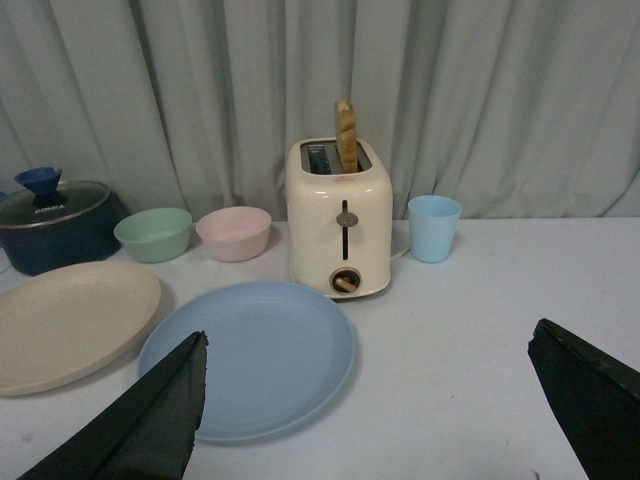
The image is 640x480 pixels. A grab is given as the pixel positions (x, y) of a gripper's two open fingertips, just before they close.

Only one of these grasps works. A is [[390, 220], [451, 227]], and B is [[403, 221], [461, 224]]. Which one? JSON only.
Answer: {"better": "B", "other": "blocked"}

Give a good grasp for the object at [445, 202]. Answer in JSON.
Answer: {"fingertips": [[401, 219], [463, 227]]}

